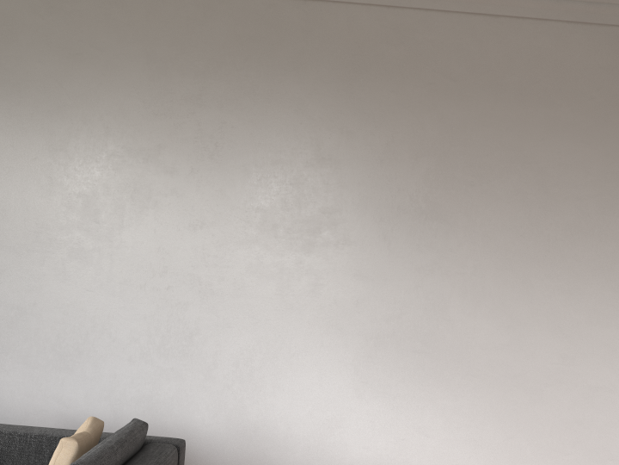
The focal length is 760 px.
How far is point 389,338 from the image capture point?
5.39m

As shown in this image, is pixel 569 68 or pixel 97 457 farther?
pixel 569 68

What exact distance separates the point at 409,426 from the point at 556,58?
2.84 m

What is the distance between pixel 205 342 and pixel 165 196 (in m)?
1.07

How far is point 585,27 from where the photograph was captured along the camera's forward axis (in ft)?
18.2

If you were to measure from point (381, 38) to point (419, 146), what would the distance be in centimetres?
83

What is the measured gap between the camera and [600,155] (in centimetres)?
547

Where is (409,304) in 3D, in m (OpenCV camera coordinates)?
(0.71, 0.51, 5.41)

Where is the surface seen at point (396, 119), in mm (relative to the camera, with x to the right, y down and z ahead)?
(629, -813, 5503)

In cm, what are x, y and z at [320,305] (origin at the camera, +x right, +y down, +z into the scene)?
(8, 52, 541)

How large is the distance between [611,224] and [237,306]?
274cm

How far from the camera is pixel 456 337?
538 centimetres

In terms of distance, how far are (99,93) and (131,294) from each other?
146 centimetres

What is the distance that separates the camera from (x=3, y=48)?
556 centimetres

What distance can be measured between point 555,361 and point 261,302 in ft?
7.00

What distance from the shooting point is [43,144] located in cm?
551

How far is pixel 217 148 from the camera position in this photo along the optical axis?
5498 mm

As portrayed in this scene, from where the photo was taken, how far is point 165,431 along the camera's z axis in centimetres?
536

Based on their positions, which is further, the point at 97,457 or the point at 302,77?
the point at 302,77

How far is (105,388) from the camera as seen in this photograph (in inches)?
212
